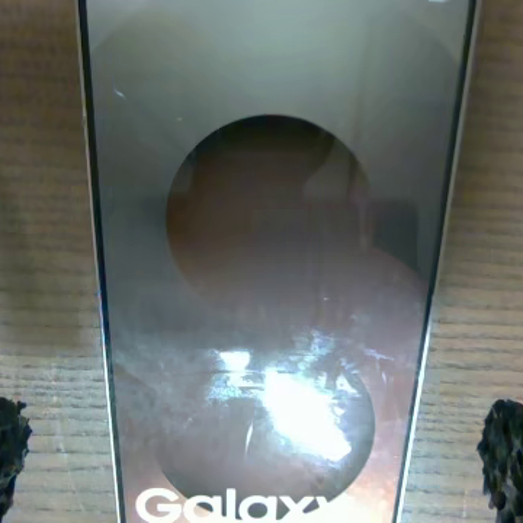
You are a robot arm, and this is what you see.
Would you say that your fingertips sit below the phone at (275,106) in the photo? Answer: Yes.
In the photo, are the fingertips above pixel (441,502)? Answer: Yes.
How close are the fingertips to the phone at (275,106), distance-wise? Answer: About 6.6 cm.
